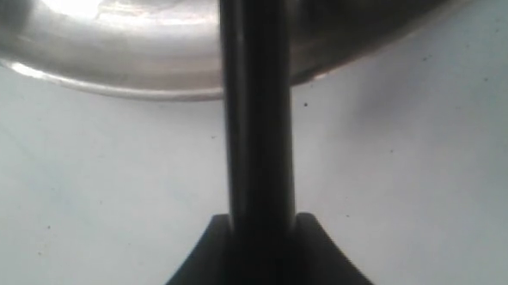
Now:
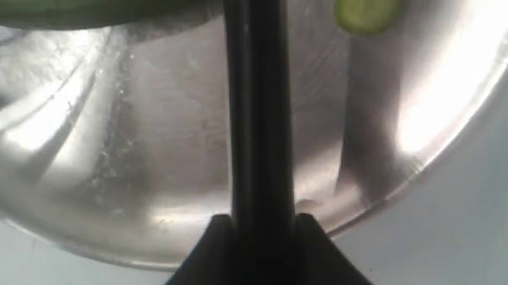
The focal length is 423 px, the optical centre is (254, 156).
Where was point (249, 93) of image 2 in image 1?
moved
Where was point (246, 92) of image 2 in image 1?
moved
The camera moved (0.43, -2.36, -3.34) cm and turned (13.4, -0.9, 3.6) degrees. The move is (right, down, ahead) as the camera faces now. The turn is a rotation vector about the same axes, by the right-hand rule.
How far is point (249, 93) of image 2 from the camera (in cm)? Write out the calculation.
Same point in image 1: it moved, so can't triangulate
Depth by eye ≈ 10.0 cm
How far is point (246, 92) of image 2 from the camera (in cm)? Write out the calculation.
Same point in image 1: it moved, so can't triangulate
Depth by eye ≈ 10.1 cm
